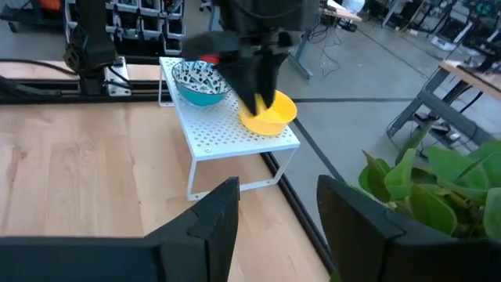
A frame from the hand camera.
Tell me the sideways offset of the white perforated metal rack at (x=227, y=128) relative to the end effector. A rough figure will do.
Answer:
6 centimetres left.
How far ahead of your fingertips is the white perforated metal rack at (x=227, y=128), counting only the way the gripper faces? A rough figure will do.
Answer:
37 centimetres.
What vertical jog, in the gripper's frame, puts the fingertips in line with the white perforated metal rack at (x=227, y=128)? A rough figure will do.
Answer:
9 centimetres down.
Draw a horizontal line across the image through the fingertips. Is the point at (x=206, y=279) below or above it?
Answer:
Below.
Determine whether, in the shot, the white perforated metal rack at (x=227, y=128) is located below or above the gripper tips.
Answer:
Above.
